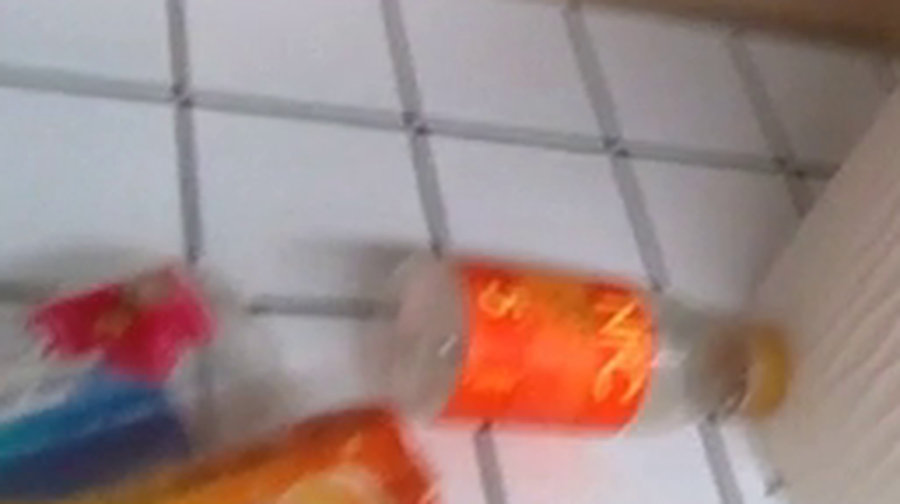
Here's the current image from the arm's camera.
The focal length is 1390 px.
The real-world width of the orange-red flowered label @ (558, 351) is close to 5.1 cm.
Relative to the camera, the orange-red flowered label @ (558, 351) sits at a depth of 47.7 cm.
